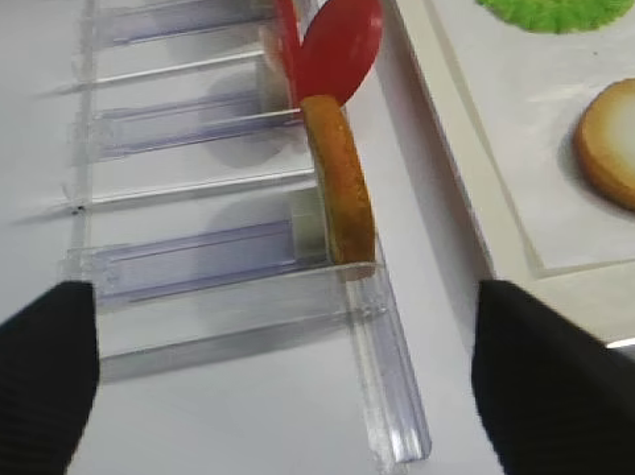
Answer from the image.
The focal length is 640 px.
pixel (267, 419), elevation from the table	0.0 inches.
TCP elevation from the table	8.8 inches.
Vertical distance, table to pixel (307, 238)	0.9 inches.
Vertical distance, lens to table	13.4 inches.
